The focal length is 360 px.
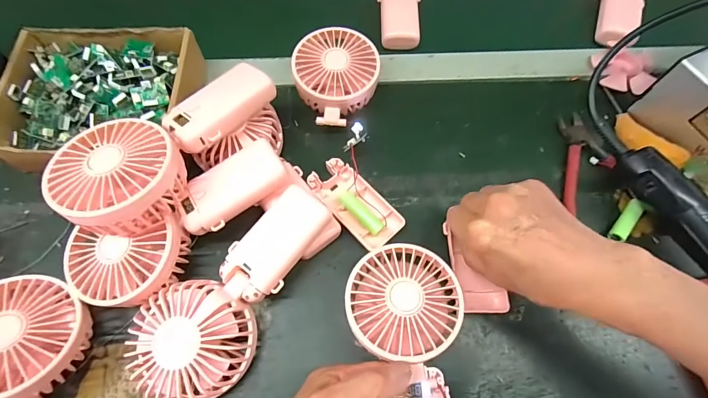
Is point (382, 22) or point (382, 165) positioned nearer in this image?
point (382, 165)

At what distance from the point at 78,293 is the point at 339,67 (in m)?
0.293

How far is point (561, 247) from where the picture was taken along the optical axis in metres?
0.244

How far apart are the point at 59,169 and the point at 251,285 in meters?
0.160

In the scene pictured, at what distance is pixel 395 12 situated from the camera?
43.7 centimetres

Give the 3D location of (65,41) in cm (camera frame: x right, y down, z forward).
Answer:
(-29.2, -16.0, 36.6)

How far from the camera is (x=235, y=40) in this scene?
0.739m

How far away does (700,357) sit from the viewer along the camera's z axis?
20.3cm

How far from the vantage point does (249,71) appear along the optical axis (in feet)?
1.045

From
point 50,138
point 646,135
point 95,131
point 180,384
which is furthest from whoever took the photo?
point 646,135

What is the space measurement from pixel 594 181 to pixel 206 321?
38.9cm

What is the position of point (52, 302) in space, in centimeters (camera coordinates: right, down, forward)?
(-23.0, 7.9, 27.7)

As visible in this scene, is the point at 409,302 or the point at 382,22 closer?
the point at 409,302

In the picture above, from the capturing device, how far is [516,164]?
14.74 inches

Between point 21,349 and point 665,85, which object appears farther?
point 665,85

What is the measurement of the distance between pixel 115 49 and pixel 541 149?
44.4 cm

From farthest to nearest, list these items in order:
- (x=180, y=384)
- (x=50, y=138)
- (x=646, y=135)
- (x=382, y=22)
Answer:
(x=382, y=22)
(x=646, y=135)
(x=50, y=138)
(x=180, y=384)

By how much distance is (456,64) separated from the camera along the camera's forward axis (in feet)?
1.385

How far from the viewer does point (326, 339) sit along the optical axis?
309 millimetres

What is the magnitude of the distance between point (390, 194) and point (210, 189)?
0.165 m

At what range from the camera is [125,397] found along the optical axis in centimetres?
28.1

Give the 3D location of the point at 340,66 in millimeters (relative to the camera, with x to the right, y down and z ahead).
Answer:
(-14, -132, 361)

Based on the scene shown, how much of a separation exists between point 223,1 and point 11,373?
0.693 meters
